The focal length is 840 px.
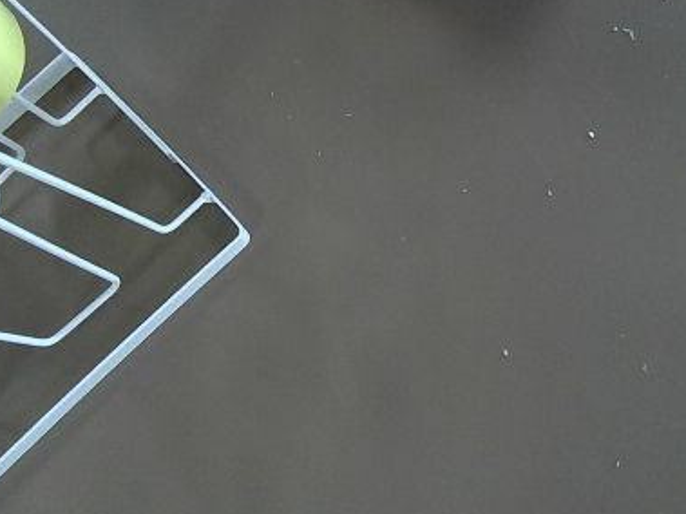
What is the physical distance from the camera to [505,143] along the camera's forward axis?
0.393m

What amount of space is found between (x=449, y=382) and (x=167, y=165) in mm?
169

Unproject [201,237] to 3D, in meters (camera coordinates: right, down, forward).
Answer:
(-0.066, -0.009, 0.398)

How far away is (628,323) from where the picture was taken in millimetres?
369

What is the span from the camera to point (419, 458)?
36.8 centimetres

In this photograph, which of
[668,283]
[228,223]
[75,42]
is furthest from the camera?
[75,42]

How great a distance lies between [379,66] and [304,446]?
183mm

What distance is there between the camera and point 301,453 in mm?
374

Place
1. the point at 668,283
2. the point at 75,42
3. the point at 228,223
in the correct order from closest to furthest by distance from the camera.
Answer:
the point at 668,283 < the point at 228,223 < the point at 75,42

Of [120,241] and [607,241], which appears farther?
[120,241]

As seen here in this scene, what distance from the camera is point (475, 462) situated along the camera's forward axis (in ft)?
1.196

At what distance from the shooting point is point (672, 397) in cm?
36.1

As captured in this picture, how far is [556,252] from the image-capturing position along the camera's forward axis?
37.9cm

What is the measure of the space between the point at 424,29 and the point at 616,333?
0.171m

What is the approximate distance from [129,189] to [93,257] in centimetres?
3.7

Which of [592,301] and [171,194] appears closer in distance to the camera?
[592,301]

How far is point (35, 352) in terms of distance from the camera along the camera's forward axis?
396mm

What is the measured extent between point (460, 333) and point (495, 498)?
0.072m

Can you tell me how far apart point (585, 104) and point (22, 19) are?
284 millimetres

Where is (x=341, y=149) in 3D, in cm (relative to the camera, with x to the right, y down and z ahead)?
(-0.1, -5.1, 40.1)

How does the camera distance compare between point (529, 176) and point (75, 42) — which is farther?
point (75, 42)

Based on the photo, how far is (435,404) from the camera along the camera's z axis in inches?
14.63

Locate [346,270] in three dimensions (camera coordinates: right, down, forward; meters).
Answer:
(0.002, 0.006, 0.389)
